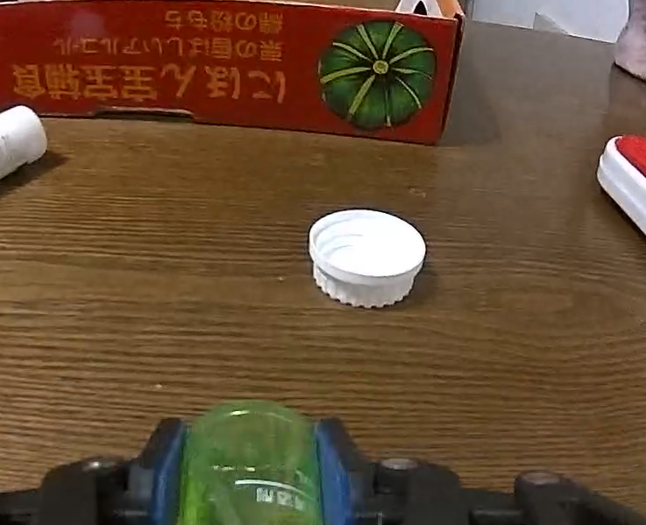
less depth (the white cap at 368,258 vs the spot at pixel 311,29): The white cap at 368,258
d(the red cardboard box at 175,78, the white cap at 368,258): 16.5 centimeters
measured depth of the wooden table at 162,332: 21.0 centimeters
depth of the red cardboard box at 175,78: 32.7 centimeters
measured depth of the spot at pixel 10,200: 27.0 centimeters
